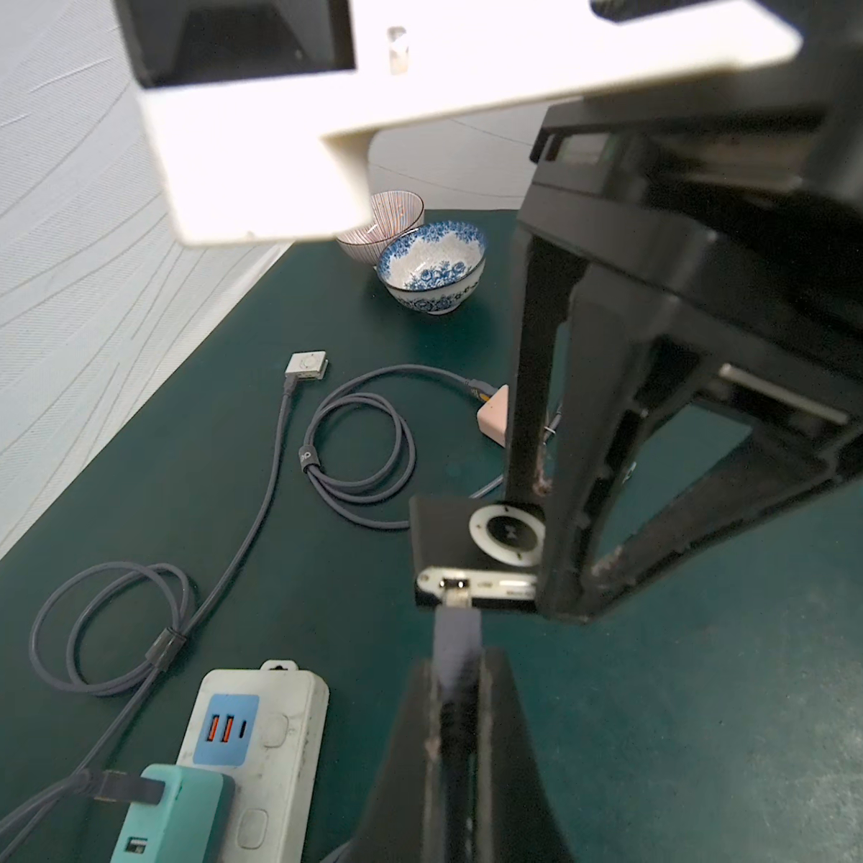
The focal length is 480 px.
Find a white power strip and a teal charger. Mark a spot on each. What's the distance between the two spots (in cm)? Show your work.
White power strip: pixel (252, 735), depth ≈ 28.0 cm
Teal charger: pixel (171, 831), depth ≈ 22.4 cm
Offset in the image plane ≈ 1.8 cm
Depth offset = 28.0 - 22.4 = 5.6 cm
Total distance = √(offset in the image plane² + depth offset²) = √(1.8² + 5.6²) = 5.9 cm
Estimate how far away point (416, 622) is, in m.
0.330
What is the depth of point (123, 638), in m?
0.374
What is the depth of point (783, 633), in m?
0.278
